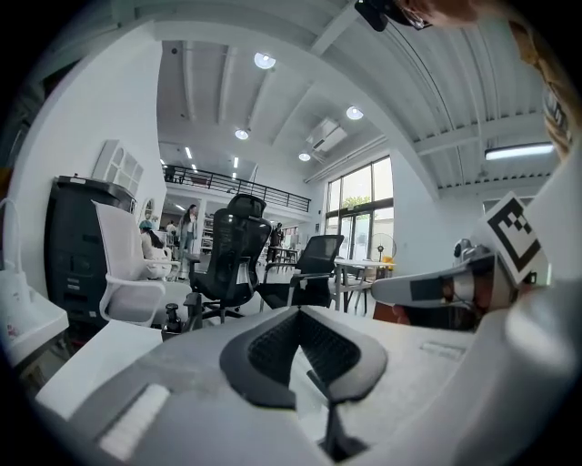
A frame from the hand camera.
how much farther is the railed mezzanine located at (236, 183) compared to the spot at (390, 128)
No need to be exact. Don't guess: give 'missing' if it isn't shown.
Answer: 408 centimetres
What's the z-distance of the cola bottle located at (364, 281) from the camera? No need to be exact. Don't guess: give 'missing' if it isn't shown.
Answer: missing
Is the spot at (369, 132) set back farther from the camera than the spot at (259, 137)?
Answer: no
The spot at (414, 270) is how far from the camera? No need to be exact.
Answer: 267 centimetres
